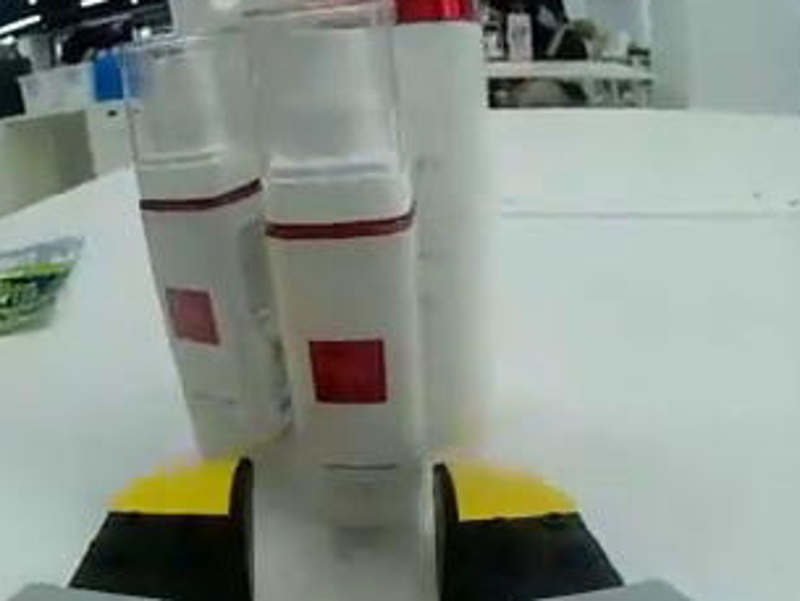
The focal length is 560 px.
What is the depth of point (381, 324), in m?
0.096
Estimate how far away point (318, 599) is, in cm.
11.4
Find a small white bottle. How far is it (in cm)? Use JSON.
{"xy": [323, 77], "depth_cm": 8.8}
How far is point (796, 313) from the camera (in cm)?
20.6
